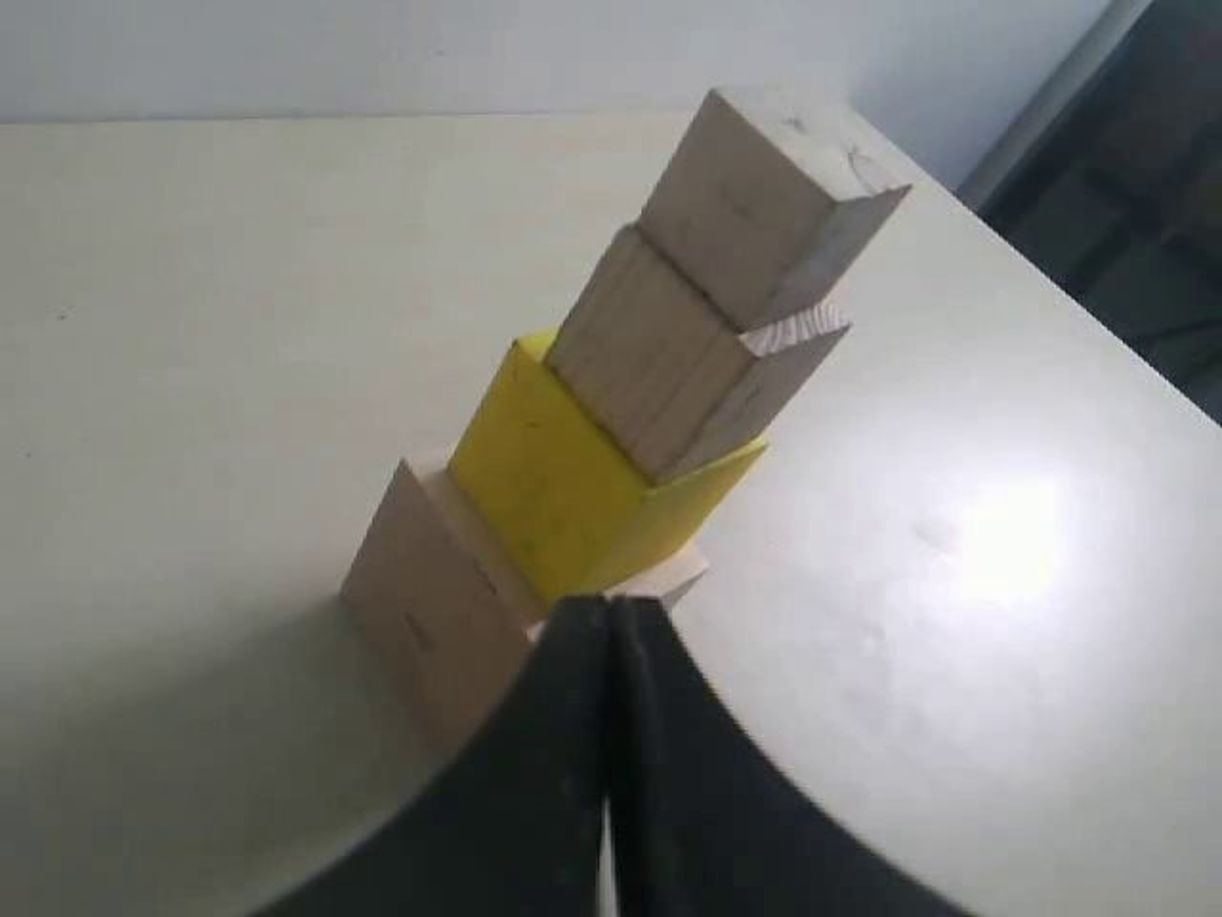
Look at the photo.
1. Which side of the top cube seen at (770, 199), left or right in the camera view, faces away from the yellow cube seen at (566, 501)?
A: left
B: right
B
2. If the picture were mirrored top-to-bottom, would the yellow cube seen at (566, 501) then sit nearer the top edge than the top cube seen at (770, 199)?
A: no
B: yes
B
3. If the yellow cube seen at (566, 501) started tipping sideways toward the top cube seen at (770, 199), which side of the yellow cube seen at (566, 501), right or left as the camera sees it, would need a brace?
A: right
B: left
A
